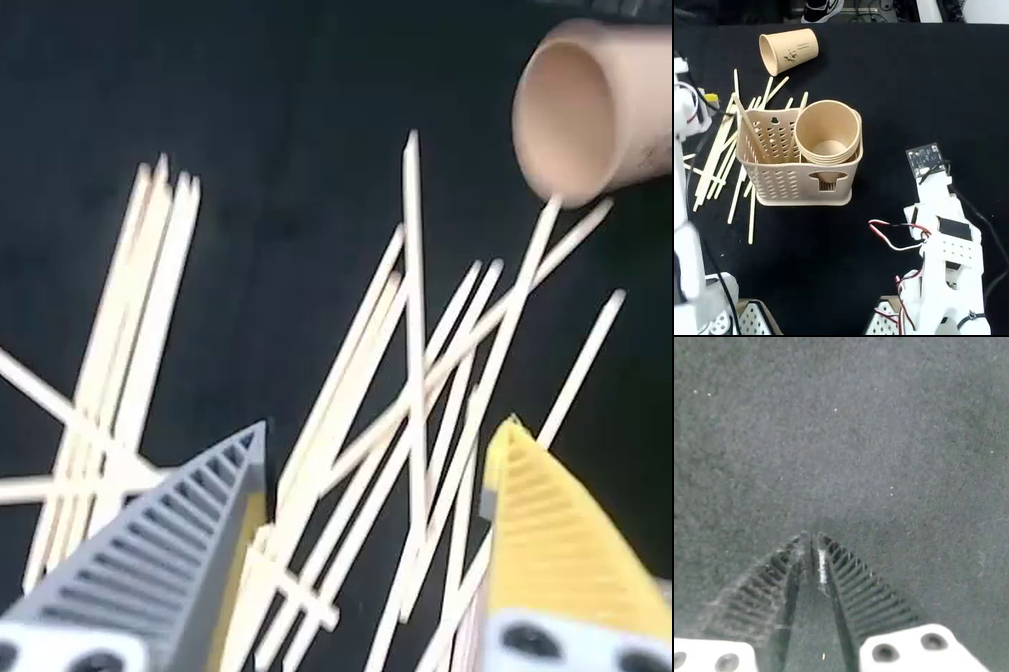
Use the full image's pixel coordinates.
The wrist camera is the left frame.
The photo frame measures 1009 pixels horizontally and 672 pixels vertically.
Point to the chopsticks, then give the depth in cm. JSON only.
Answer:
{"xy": [139, 307], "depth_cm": 32.3}

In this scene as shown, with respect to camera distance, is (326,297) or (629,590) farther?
(326,297)

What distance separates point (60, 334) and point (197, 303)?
7.0 centimetres

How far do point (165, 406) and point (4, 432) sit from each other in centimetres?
7.8

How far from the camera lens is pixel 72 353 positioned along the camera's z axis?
0.32m

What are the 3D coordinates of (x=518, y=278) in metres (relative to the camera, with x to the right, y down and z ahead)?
(0.089, -0.028, 0.316)

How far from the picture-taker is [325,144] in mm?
349

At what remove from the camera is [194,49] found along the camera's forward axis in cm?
36.9

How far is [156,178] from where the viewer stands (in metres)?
0.35

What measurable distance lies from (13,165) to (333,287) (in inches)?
7.64

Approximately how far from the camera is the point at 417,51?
364mm

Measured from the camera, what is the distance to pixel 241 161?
34.9 centimetres

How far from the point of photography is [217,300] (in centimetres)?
32.7

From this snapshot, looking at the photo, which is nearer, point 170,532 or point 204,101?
point 170,532

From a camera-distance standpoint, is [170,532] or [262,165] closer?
[170,532]

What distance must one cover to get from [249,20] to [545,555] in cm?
36.0

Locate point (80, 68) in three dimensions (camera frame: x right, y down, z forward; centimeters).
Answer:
(-14.8, -15.5, 37.1)

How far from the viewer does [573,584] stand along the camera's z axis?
0.09 m
